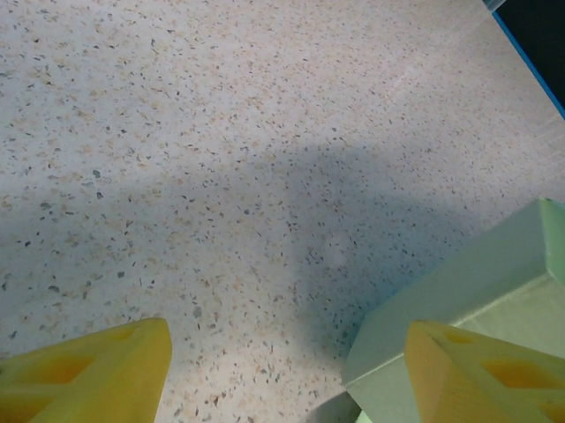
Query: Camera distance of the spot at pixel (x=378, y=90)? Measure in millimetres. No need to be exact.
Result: 320 millimetres
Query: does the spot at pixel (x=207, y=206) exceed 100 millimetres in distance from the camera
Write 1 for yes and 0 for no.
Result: 1
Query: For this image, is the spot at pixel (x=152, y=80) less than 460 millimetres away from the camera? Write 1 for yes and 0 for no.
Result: 1
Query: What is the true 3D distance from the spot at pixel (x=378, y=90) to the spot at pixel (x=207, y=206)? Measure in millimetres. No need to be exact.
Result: 216 millimetres
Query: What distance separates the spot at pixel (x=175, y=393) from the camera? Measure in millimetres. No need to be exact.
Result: 146 millimetres
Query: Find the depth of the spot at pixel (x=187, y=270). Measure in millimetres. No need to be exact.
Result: 170 millimetres
